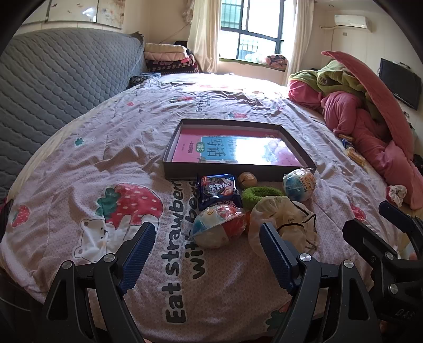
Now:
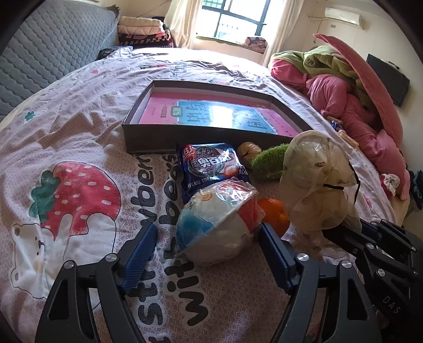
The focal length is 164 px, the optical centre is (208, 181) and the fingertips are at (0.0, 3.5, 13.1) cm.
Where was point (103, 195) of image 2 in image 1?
[152, 204]
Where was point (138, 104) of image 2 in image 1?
[171, 142]
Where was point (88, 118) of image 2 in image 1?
[134, 150]
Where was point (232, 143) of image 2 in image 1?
[235, 173]
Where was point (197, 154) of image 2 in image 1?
[209, 182]
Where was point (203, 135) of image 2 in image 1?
[216, 168]
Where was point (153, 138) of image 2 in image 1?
[183, 171]
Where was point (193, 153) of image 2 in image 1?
[206, 182]
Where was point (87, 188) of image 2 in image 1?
[141, 200]
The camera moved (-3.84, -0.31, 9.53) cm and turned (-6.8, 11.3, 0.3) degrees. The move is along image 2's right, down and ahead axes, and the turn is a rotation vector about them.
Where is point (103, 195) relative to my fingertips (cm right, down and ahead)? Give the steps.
Match in image 1: (152, 204)
Lens distortion: too large to triangulate
Depth ~ 12.1 cm
Right of the camera ~ -9.2 cm
Down from the camera ~ 1.3 cm
From the fingertips = (right, down, depth) - fingertips = (-9.2, 1.3, 12.1) - (0.0, 3.5, 13.1) = (-9.2, -2.2, -1.0) cm
If I closed now, would that point be between the fingertips? no
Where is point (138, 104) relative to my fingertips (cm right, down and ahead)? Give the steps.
Match in image 1: (171, 142)
Lens distortion: too large to triangulate
Depth ~ 21.4 cm
Right of the camera ~ -10.8 cm
Down from the camera ~ -11.8 cm
From the fingertips = (right, down, depth) - fingertips = (-10.8, -11.8, 21.4) - (0.0, 3.5, 13.1) = (-10.8, -15.3, 8.3) cm
If I closed now, would that point be between the fingertips? no
